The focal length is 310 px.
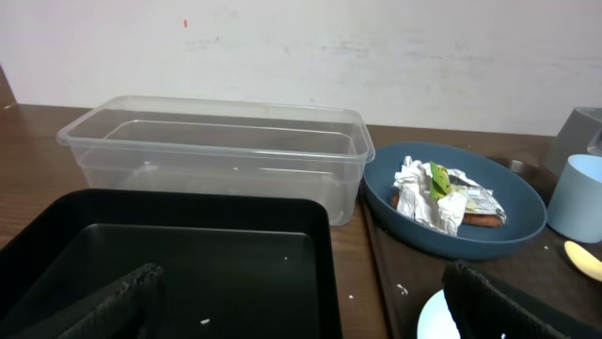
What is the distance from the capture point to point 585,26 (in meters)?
0.529

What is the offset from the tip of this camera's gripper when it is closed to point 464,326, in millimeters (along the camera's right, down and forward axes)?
(45, 9, -13)

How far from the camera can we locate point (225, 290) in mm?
269

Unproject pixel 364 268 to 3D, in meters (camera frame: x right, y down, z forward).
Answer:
(0.061, 0.098, 0.305)

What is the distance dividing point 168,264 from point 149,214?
6.9cm

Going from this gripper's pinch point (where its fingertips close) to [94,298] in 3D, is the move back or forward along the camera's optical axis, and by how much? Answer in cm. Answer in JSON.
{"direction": "back", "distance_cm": 2.6}

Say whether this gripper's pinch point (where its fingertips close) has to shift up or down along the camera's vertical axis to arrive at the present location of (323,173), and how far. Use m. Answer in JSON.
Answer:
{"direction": "up", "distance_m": 0.030}

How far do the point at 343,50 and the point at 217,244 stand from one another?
40.7cm

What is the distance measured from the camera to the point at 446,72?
56.9 centimetres

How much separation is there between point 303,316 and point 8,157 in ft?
1.583

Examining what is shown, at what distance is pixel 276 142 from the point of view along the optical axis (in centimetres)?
41.8

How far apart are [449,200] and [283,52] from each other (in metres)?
0.388

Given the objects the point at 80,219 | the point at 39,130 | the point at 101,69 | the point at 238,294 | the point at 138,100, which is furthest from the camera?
the point at 101,69

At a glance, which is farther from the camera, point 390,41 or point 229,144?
point 390,41

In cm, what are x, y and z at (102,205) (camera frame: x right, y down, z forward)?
(-21.2, 3.8, 32.0)

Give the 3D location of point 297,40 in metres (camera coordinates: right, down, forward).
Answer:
(-0.010, -0.228, 0.539)

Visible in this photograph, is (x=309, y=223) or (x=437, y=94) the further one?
(x=437, y=94)

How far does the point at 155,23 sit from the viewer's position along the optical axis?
52.3cm

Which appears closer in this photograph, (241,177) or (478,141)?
(241,177)

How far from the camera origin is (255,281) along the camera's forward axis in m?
0.280

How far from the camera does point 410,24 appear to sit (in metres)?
0.525

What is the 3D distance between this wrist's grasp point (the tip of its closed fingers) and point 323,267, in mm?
197

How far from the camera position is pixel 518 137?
0.610 metres

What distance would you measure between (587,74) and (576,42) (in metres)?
0.075

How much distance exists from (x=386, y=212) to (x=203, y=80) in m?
0.432

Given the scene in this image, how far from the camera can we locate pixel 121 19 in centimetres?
52.0

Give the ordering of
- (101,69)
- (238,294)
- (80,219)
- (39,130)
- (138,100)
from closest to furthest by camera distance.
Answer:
1. (238,294)
2. (80,219)
3. (138,100)
4. (39,130)
5. (101,69)
